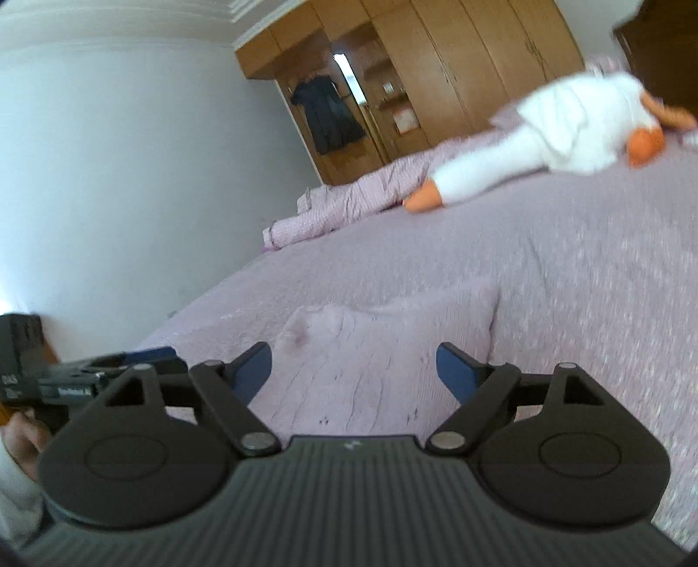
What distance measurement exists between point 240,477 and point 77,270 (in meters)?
2.160

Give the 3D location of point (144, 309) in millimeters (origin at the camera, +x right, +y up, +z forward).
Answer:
(-1394, -245, 1817)

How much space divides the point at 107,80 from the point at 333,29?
2.097 meters

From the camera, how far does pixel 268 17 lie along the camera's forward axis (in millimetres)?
2588

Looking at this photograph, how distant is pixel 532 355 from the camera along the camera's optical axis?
0.808 feet

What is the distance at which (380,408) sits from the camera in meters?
0.267

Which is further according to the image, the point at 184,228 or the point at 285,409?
the point at 184,228

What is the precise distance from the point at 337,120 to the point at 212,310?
2.809m

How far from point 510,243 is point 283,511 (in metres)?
0.511

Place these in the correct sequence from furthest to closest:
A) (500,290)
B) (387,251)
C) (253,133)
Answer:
(253,133) → (387,251) → (500,290)

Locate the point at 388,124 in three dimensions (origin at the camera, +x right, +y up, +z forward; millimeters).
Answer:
(346, 1530, 3107)

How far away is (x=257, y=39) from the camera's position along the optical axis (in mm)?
2788

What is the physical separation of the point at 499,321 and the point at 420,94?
2.758 metres

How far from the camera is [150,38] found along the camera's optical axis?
193.1 centimetres

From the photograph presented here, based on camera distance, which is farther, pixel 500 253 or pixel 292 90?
pixel 292 90

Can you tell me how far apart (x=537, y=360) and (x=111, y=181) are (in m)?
2.431

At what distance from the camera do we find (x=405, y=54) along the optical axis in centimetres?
237.9

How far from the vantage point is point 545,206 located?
555mm

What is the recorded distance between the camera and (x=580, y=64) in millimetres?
1807

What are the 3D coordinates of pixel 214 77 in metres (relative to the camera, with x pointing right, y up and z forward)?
(-1.426, 1.969, 2.644)

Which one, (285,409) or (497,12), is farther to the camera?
(497,12)

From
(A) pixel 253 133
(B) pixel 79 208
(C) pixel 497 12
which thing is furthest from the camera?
(A) pixel 253 133

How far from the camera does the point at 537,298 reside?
1.041 feet
